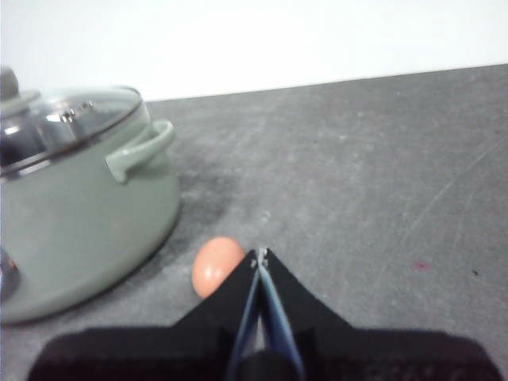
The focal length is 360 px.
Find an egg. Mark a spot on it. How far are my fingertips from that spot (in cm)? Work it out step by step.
Where the fingertips would meet: at (260, 258), depth ≈ 13.4 cm
Egg: at (221, 254), depth ≈ 29.1 cm
Forward = object depth - fingertip depth = 29.1 - 13.4 = 15.7 cm
Right of the fingertips ≈ -3.2 cm
Down from the fingertips ≈ 2.7 cm
Straight-line distance = √(forward² + right² + down²) = √(15.7² + (-3.2)² + 2.7²) = 16.2 cm
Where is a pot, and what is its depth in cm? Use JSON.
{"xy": [90, 192], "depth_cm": 27.8}
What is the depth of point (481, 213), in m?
0.32
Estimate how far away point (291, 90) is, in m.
0.76
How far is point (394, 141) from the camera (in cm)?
47.4
